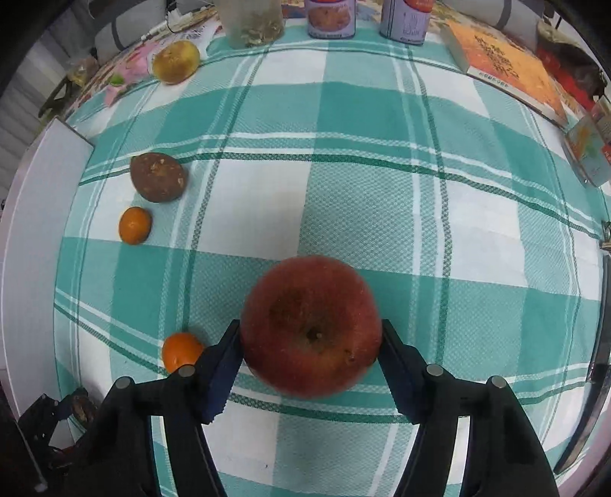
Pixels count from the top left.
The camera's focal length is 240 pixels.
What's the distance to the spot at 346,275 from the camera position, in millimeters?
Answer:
Maybe 98 mm.
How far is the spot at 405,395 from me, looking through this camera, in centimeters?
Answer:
7.1 cm.
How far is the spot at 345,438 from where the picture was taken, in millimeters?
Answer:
Approximately 124 mm.
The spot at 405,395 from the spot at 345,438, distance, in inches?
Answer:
Looks like 3.4 in.
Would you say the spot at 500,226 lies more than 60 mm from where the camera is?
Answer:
yep
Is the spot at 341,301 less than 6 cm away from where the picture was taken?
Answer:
nope
